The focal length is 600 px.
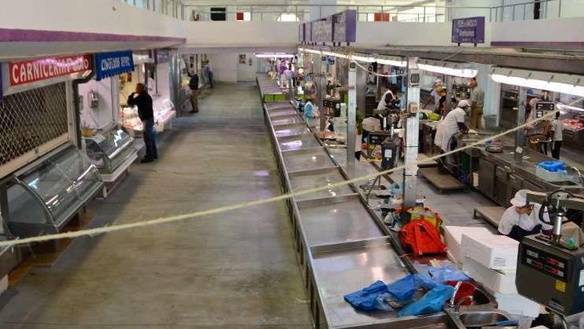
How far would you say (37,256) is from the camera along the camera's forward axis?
7889mm

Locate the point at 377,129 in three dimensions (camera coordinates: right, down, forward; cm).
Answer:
(171, -70, 1198)

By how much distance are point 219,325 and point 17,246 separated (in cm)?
300

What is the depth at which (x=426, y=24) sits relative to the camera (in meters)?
18.8

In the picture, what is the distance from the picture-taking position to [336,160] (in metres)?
10.3

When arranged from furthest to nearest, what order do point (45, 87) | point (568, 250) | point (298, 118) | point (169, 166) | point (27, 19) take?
point (298, 118) → point (169, 166) → point (45, 87) → point (27, 19) → point (568, 250)

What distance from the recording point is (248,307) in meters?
6.39

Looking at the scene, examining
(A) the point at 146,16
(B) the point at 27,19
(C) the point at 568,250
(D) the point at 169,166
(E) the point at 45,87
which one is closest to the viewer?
(C) the point at 568,250

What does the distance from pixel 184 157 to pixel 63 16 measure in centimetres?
913

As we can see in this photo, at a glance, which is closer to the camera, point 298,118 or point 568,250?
point 568,250

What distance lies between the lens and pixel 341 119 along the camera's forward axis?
42.0ft

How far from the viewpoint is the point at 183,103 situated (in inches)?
956

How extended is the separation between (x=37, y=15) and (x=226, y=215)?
5438 mm

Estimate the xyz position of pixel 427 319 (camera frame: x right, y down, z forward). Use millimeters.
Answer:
(982, 1119, 4376)

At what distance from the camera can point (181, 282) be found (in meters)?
7.07

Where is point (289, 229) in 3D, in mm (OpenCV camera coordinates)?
(-31, 972, 9024)

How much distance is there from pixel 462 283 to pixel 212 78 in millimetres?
34624

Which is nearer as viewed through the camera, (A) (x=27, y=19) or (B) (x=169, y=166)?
(A) (x=27, y=19)

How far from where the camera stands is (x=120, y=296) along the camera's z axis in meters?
6.65

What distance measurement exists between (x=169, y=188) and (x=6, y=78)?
212 inches

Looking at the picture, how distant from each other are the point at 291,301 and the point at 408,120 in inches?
91.0

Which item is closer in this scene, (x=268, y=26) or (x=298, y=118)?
(x=298, y=118)

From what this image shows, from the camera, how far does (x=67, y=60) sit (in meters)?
8.67
